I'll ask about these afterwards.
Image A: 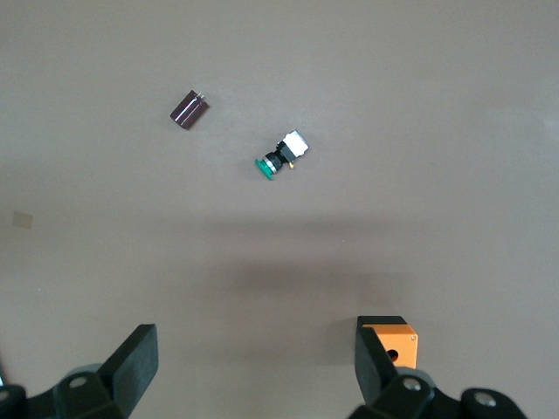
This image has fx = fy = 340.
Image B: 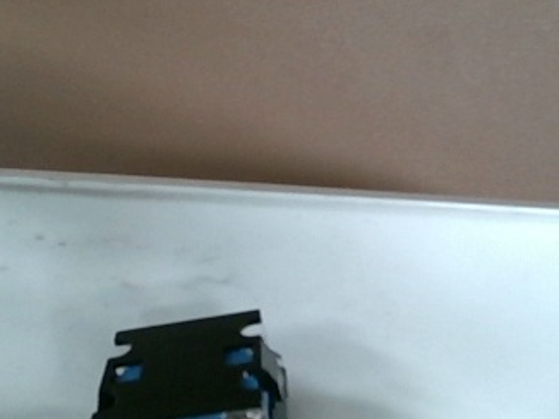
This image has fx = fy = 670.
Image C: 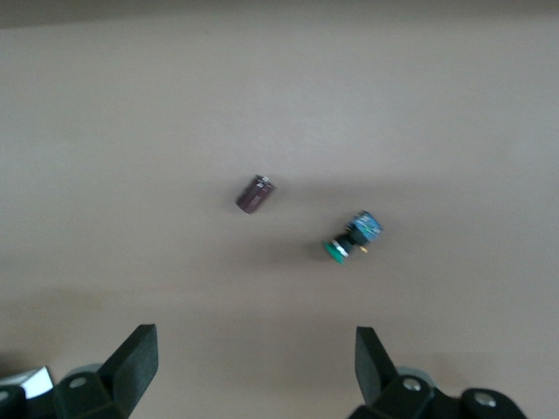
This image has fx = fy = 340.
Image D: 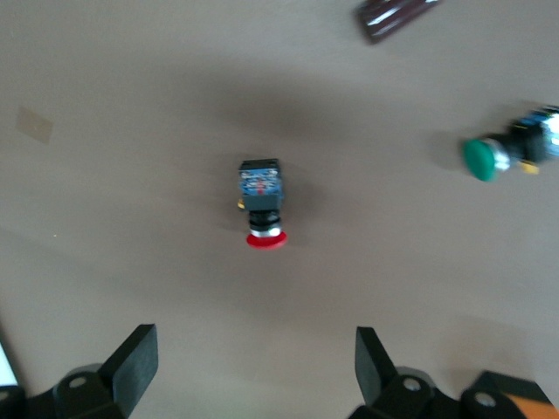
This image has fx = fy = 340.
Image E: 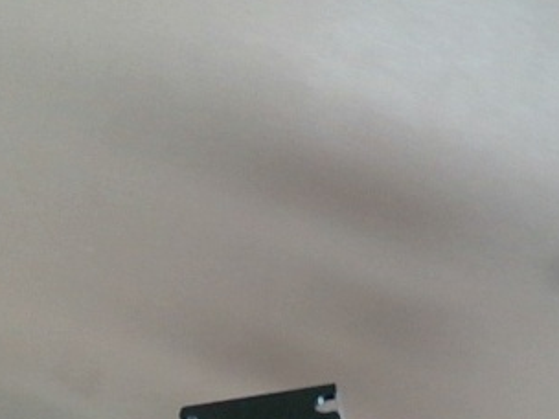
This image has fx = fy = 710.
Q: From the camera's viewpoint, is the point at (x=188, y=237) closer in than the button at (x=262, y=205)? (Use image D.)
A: no
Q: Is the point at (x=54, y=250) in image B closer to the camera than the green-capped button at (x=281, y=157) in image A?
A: yes
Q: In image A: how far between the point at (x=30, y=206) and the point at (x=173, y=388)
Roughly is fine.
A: 38 cm
